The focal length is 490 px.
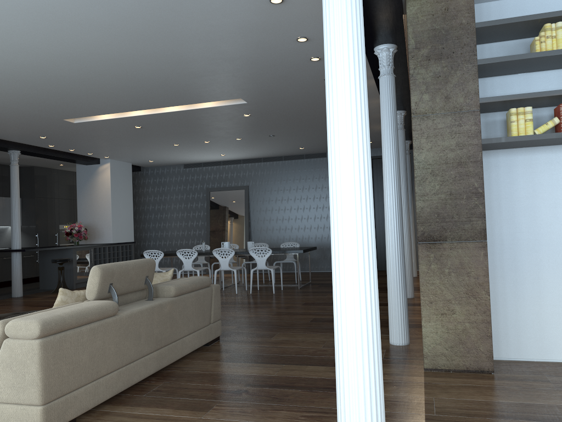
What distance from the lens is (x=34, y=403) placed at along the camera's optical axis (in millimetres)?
2754

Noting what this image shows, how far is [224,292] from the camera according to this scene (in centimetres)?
908

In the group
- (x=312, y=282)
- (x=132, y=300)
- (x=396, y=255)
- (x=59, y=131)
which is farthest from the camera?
(x=312, y=282)

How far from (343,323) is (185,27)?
346 cm

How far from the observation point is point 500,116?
406 cm

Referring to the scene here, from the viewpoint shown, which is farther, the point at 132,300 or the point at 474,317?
the point at 132,300

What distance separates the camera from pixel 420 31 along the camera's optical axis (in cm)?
387

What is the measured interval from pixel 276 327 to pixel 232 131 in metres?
4.59

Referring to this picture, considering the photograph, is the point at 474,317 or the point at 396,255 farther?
the point at 396,255

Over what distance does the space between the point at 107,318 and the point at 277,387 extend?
131cm

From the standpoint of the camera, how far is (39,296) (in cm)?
954

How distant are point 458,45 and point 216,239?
986 centimetres

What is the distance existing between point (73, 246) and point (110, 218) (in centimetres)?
152

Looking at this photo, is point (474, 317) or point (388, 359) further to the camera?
point (388, 359)

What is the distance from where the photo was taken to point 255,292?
8.90m

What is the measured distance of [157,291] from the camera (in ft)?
14.1

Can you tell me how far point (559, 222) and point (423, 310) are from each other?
1322mm

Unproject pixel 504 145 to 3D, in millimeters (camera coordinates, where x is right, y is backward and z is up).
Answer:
(1778, -3869, 517)

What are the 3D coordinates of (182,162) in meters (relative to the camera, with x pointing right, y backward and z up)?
(-2.63, -13.02, 1.30)

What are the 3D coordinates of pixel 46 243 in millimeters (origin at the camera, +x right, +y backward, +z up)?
(-6184, -12827, -861)

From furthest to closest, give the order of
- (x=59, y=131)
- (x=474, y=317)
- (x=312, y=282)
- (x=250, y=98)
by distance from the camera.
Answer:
(x=312, y=282)
(x=59, y=131)
(x=250, y=98)
(x=474, y=317)

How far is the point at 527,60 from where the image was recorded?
3704 millimetres

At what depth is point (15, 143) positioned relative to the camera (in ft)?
31.2
